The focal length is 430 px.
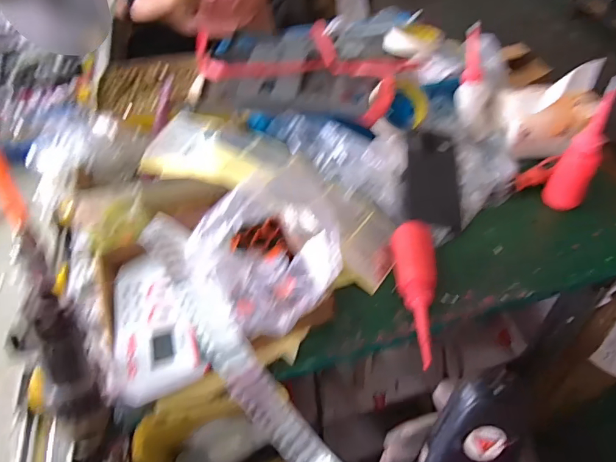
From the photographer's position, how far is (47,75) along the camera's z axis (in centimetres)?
100.5

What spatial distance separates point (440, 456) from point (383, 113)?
0.465 m

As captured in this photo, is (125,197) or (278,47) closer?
(125,197)

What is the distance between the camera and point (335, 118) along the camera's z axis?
59.2 centimetres

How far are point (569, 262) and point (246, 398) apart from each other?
413 millimetres

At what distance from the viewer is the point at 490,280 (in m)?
0.506

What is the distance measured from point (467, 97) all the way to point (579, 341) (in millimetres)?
472

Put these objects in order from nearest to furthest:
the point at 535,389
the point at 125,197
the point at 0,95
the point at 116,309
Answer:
the point at 116,309 < the point at 125,197 < the point at 535,389 < the point at 0,95

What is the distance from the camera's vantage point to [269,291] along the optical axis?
41.4 cm

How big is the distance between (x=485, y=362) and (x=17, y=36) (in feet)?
4.461

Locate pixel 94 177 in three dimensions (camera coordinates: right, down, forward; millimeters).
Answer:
(-285, -72, 608)

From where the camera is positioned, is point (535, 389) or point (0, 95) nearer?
point (535, 389)

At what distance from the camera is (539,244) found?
21.42 inches

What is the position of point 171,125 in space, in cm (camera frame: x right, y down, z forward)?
(-19.4, -15.1, 63.8)

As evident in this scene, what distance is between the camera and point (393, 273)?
19.89 inches

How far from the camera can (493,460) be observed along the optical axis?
0.759ft

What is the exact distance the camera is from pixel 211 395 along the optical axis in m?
0.442

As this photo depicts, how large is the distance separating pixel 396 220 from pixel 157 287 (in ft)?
0.973

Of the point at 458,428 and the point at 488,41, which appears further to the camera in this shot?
the point at 488,41

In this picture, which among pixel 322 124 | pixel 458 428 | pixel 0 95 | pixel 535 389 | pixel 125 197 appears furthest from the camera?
pixel 0 95

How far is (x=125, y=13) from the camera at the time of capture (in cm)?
110.0

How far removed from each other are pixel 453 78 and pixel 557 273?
0.342 metres

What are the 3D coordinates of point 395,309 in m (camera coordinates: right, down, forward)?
(0.100, 0.089, 0.490)
